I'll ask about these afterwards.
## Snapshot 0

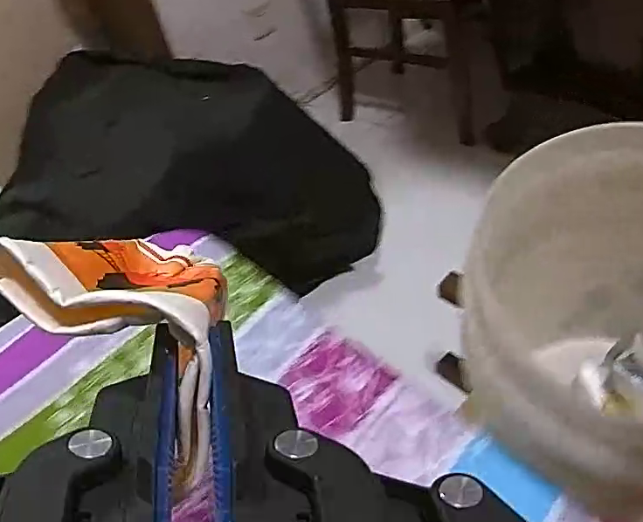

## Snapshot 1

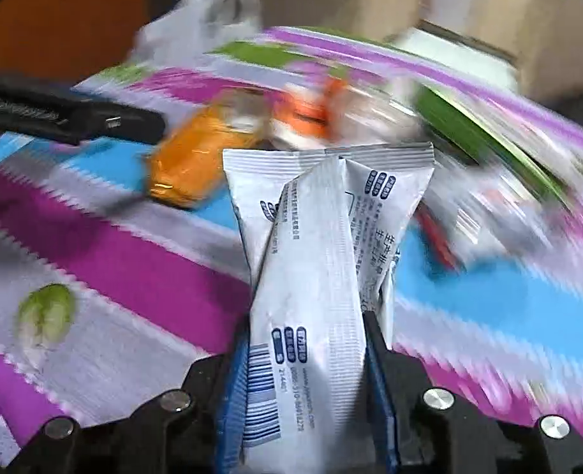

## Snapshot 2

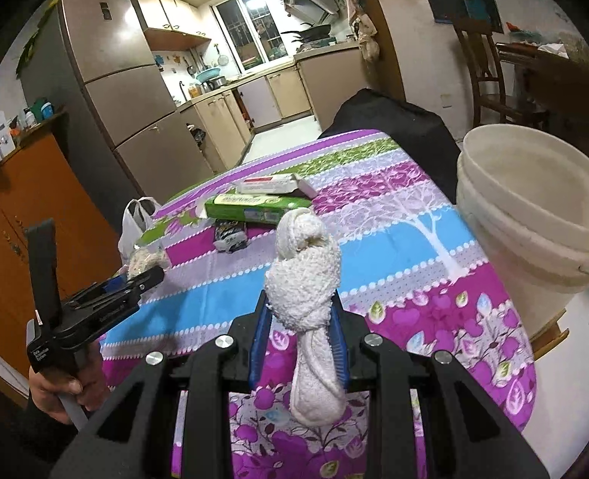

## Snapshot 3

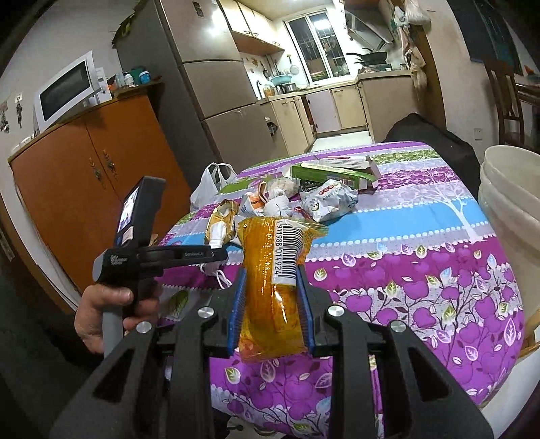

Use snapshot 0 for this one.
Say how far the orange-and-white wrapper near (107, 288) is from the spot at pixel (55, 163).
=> 1.166 m.
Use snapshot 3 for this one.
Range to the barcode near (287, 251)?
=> 0.124 m.
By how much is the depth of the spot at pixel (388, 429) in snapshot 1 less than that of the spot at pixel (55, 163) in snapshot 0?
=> 1.038 m.
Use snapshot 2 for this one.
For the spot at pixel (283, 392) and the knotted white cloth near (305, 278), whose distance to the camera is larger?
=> The spot at pixel (283, 392).
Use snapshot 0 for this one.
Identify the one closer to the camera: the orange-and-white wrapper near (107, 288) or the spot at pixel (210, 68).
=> The orange-and-white wrapper near (107, 288).
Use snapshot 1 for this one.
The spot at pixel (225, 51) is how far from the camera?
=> 0.426 m.
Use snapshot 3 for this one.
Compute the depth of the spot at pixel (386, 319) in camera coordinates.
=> 0.146 m.
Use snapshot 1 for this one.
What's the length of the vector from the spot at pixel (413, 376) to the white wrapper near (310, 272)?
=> 0.045 m.
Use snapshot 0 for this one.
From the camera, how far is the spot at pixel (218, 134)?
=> 1.090 m.
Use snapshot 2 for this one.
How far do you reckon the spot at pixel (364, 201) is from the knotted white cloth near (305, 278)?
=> 0.204 m.
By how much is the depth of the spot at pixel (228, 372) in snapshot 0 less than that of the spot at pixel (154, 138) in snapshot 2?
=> 0.824 m.
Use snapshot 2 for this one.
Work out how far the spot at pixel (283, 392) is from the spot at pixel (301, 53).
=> 1.712 m.
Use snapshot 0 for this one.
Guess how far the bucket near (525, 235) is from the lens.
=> 0.346 m.
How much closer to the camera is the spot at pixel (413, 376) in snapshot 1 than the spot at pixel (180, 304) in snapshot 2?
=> 0.180 m.
